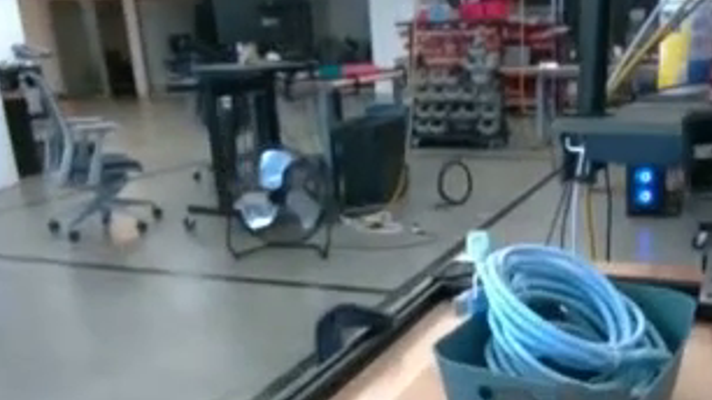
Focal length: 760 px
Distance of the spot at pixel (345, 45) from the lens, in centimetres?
477.7

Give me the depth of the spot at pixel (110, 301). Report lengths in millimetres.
3161

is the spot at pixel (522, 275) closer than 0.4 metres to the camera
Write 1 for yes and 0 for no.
0

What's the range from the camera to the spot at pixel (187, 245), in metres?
3.678

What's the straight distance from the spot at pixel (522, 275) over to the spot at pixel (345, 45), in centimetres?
439.3

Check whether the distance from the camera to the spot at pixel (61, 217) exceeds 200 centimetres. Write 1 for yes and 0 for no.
1

